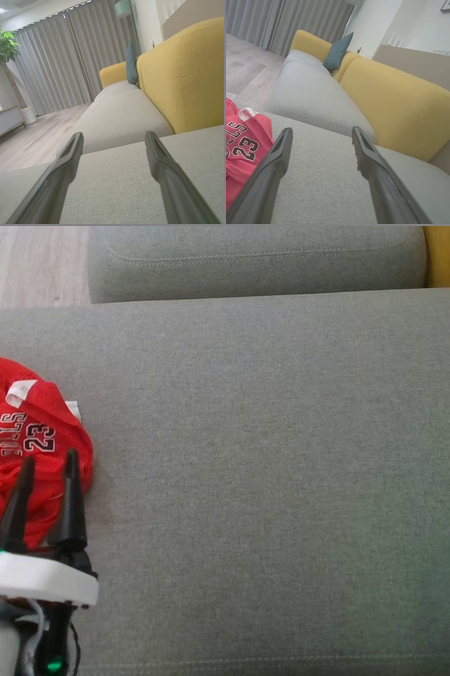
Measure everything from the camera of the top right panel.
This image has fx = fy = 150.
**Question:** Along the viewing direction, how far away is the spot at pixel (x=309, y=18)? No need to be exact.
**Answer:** Around 325 cm.

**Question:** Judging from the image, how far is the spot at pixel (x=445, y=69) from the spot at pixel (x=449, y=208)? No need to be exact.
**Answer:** Around 89 cm.

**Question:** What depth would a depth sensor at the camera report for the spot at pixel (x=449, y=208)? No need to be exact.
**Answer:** Around 44 cm.

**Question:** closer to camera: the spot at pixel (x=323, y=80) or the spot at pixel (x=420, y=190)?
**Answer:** The spot at pixel (x=420, y=190).

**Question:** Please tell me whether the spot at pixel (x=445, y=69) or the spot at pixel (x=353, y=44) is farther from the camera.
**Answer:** The spot at pixel (x=353, y=44).

